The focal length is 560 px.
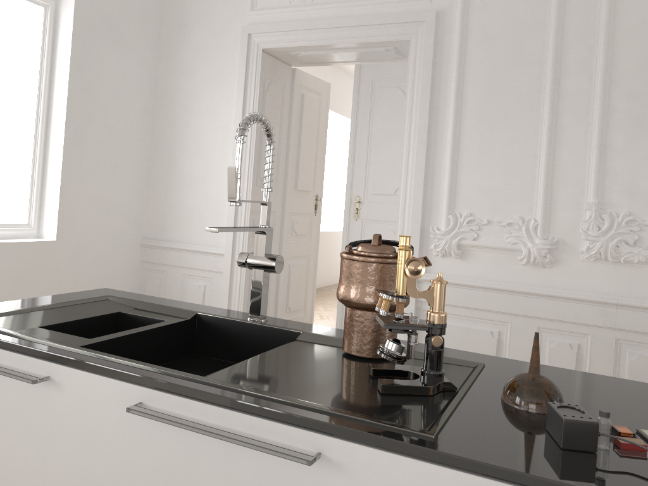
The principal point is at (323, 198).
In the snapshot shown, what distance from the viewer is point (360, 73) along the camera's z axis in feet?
15.3

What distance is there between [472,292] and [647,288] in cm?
99

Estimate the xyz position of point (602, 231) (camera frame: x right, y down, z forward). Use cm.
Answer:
(165, 20, 332)

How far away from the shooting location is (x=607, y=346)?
3.31 m

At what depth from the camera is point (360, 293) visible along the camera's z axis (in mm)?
1259

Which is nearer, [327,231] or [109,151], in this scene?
[109,151]

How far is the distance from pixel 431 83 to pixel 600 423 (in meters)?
3.18

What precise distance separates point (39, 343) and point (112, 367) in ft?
0.77

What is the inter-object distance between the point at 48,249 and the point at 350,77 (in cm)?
578

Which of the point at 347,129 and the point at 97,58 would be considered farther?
the point at 347,129

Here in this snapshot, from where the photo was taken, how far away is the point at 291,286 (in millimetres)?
5073

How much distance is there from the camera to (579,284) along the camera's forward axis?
3391 millimetres

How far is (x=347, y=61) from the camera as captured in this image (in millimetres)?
4660

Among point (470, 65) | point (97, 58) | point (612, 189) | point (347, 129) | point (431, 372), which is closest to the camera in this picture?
point (431, 372)

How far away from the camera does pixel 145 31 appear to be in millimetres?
4701

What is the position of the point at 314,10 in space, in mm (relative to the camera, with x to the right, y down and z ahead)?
(-69, -1413, 4210)

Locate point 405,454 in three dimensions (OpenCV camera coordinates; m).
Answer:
(0.12, 0.38, 0.83)

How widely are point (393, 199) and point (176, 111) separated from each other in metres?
1.97

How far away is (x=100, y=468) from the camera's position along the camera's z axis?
107 cm

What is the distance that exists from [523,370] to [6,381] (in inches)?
44.6

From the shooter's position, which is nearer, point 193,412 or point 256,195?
point 193,412

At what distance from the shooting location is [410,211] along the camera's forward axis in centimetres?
383

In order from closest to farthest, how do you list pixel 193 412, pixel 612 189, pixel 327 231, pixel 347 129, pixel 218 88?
1. pixel 193 412
2. pixel 612 189
3. pixel 218 88
4. pixel 327 231
5. pixel 347 129
